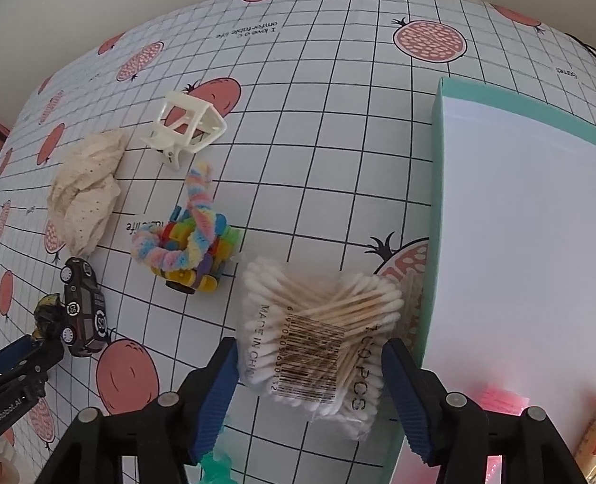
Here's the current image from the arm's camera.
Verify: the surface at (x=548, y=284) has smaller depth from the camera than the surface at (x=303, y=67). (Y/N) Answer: Y
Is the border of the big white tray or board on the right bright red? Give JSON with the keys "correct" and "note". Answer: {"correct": false, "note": "The border is a pale teal green, not bright red."}
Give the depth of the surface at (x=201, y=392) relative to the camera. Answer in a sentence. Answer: From the viewpoint of this photo, the surface at (x=201, y=392) is 8cm away.
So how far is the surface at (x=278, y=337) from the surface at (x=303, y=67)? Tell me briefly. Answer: Straight-line distance, the surface at (x=278, y=337) to the surface at (x=303, y=67): 20cm.
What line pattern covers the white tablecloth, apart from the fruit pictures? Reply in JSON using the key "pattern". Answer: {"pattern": "grid of thin black lines"}
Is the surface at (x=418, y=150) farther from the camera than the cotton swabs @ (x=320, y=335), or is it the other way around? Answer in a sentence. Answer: Seen from the camera, of the surface at (x=418, y=150) and the cotton swabs @ (x=320, y=335) the further one is the surface at (x=418, y=150).
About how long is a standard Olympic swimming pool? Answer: 50 metres
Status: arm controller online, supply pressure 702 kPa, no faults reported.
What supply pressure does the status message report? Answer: 702 kPa
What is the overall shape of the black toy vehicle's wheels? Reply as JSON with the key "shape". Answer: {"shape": "round"}
